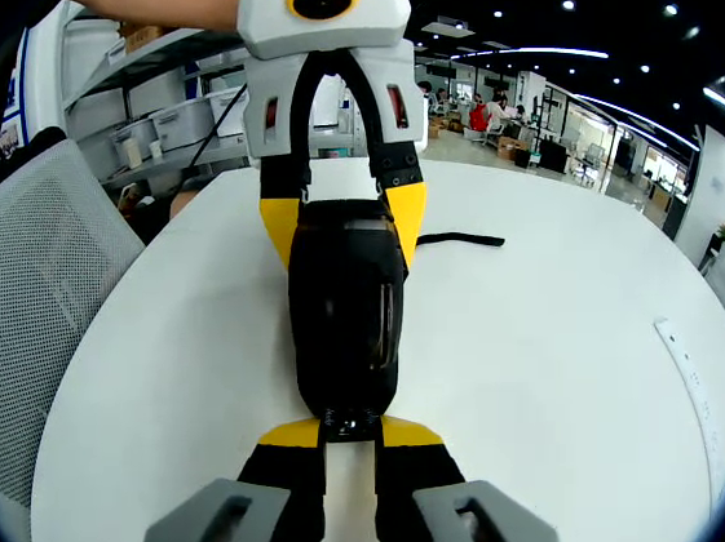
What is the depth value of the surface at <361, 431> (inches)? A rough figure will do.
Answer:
4 inches
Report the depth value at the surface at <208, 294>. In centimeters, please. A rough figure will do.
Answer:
19 centimeters
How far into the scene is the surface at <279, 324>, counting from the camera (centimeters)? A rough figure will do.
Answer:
17 centimeters
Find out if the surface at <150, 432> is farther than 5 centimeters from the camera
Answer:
yes
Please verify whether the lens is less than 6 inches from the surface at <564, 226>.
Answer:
no
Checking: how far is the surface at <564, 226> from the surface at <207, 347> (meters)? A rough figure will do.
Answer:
0.44 meters
